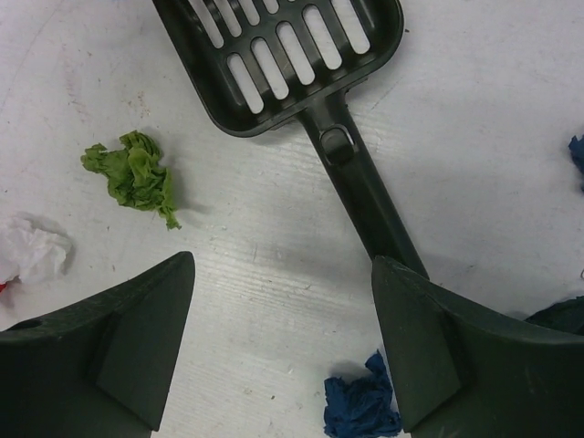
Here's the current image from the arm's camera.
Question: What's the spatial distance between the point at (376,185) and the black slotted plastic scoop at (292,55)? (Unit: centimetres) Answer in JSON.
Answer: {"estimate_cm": 8.4}

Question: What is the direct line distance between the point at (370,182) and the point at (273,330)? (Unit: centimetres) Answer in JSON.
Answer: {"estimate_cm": 10.3}

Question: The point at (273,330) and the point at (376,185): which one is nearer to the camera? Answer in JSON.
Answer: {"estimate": "point at (376,185)"}

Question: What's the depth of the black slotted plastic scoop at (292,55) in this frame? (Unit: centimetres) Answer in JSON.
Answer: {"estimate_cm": 19.1}

